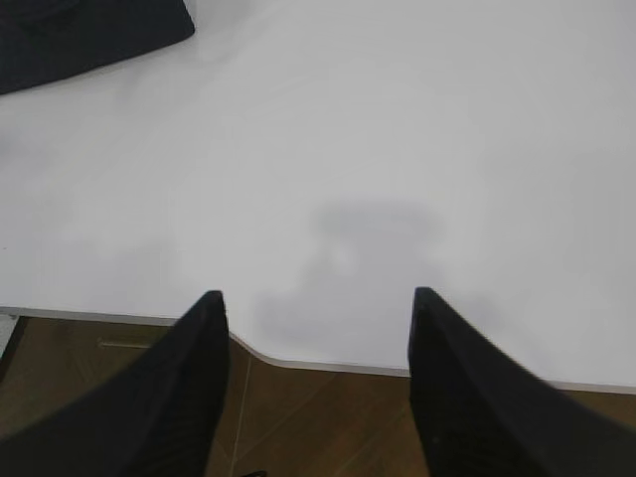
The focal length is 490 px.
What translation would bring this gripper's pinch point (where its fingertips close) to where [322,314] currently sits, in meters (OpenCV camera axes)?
(0.003, 0.044, 0.237)

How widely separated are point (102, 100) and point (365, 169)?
269 mm

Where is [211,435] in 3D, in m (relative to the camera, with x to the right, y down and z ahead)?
(-0.024, 0.047, 0.106)

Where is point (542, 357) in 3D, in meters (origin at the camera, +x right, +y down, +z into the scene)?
(0.153, 0.095, 0.340)

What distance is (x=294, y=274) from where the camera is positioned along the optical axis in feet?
1.233

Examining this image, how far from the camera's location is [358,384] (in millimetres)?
1068

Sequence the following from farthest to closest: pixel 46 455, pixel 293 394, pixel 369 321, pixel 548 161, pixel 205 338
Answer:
pixel 293 394, pixel 548 161, pixel 369 321, pixel 205 338, pixel 46 455

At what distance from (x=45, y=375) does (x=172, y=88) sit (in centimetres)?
94.0

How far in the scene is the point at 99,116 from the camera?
47.2 cm

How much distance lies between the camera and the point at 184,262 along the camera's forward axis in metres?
0.382

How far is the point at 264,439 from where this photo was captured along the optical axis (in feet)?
3.272

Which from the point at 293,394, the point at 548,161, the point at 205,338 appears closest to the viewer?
the point at 205,338

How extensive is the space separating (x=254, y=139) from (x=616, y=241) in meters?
0.317

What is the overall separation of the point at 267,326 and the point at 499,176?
0.781 ft

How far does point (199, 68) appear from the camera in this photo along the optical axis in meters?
0.511

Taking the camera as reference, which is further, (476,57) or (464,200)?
(476,57)

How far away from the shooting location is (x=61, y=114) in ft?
1.553

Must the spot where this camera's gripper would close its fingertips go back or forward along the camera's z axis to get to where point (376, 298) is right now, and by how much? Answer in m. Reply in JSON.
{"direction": "forward", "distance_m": 0.243}

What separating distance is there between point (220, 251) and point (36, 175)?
7.36 inches

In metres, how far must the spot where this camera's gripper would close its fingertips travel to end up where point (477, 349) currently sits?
0.044

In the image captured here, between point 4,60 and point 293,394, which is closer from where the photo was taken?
point 4,60

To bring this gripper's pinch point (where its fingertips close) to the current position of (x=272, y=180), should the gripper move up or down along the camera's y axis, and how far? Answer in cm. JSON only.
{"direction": "up", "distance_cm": 6.0}

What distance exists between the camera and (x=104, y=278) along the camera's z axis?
375mm

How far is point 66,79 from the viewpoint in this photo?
0.500 meters

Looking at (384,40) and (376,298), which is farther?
(384,40)

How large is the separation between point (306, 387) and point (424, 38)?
780 millimetres

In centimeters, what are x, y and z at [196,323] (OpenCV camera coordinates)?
(-2.5, 2.1, 9.8)
